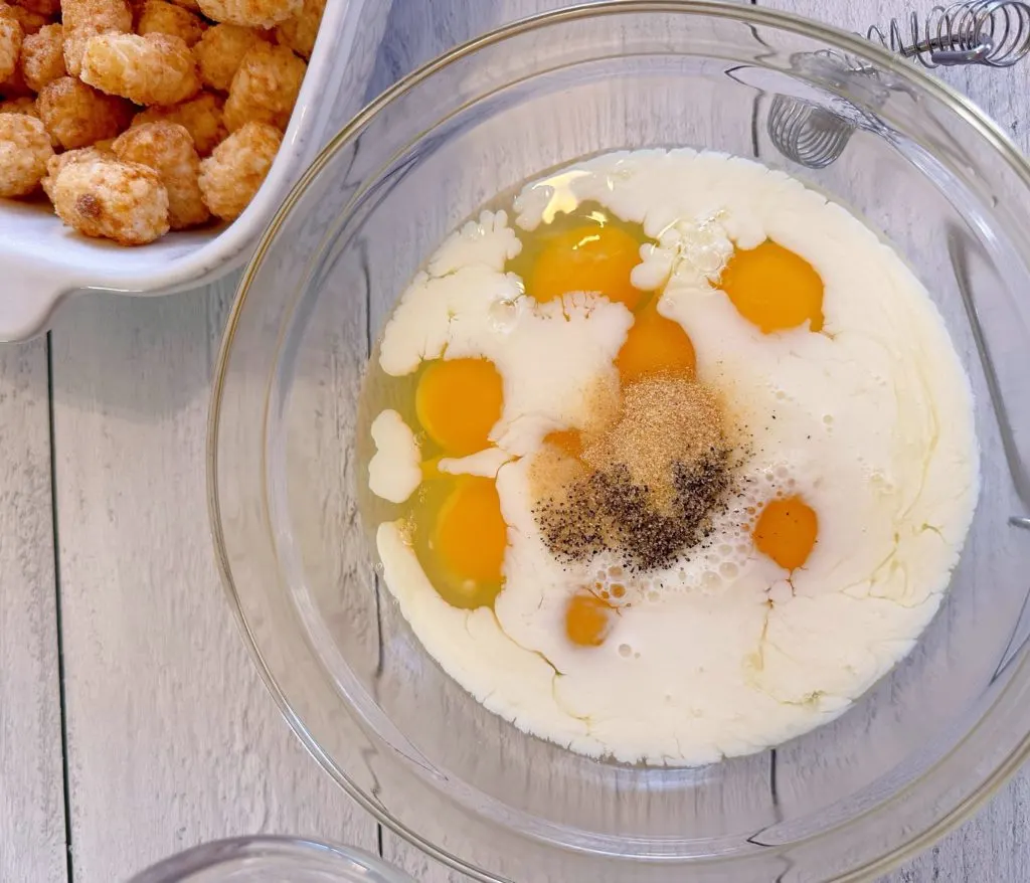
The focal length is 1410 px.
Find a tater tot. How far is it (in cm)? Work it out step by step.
Pixel: (141, 67)
Opposite edges: (82, 57), (199, 77)
Size in the image = √((199 - 82)² + (77 - 57)²) = 119 px
Real size ≈ 3.8 cm
Distance from the camera = focal length × real size / size in the image = 1410 × 3.8 / 119 = 45.0 cm
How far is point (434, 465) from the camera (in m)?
0.500
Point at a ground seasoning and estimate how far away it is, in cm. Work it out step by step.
Pixel: (639, 478)
Opposite edges: (552, 552), (719, 410)
Size in the image = √((719 - 552)² + (552 - 410)²) = 219 px
Real size ≈ 7.4 cm
Distance from the camera = focal length × real size / size in the image = 1410 × 7.4 / 219 = 47.6 cm
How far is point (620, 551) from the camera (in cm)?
47.7
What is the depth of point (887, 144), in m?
0.487
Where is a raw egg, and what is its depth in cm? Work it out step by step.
Pixel: (470, 542)
Opposite edges: (467, 605), (473, 476)
Size in the image = √((473 - 467)² + (605 - 476)²) = 129 px
Real size ≈ 4.5 cm
Distance from the camera = focal length × real size / size in the image = 1410 × 4.5 / 129 = 49.2 cm
